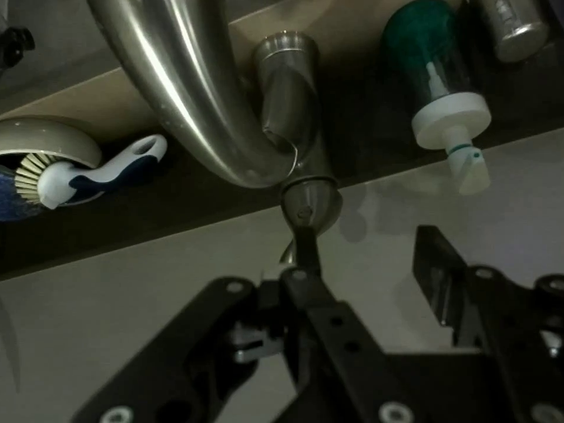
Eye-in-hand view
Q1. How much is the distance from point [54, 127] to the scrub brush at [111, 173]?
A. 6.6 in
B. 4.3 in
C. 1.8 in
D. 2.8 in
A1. D.

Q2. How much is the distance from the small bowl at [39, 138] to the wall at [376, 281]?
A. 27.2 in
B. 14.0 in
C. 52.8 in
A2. B.

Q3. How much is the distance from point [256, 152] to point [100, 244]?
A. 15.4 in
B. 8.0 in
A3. A.

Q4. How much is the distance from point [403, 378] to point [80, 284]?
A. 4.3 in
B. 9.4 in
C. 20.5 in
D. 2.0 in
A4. C.

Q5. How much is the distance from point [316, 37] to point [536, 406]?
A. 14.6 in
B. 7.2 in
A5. A.

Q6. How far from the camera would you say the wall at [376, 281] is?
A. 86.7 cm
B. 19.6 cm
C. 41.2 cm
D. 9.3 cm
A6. C.

